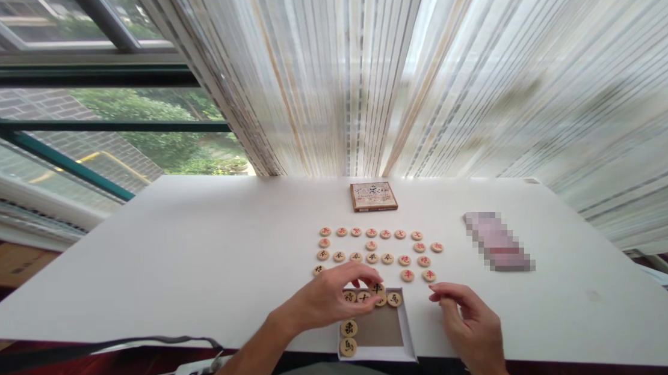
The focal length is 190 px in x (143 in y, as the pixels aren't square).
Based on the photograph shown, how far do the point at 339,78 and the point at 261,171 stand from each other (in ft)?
1.359

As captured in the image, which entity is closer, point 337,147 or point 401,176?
point 337,147

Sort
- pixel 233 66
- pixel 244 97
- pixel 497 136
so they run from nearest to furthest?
1. pixel 233 66
2. pixel 244 97
3. pixel 497 136

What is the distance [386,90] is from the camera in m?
0.355

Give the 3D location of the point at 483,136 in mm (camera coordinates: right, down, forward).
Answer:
(387, -175, 459)

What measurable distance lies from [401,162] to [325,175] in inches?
9.75

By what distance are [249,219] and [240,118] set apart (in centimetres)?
32.4

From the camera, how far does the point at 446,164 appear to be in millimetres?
537

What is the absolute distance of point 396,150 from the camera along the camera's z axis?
49.3cm

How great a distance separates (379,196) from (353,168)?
162 mm

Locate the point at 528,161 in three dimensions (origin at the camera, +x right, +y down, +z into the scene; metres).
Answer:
(0.581, -0.105, 0.520)

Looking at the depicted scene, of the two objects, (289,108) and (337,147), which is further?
(337,147)

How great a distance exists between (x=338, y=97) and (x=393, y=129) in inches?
6.71

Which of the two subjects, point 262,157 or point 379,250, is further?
point 262,157

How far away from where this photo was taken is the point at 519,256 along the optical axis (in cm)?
36.0

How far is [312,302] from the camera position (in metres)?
0.249

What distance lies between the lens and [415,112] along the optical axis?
1.254 ft

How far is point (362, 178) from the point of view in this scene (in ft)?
2.027

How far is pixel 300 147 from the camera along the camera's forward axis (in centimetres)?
50.6

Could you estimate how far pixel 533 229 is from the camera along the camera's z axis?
38.4 centimetres

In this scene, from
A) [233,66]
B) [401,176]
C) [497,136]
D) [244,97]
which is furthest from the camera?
[401,176]

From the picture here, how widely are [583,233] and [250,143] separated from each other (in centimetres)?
82.3

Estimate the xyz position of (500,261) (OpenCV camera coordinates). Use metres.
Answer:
(0.346, 0.204, 0.363)
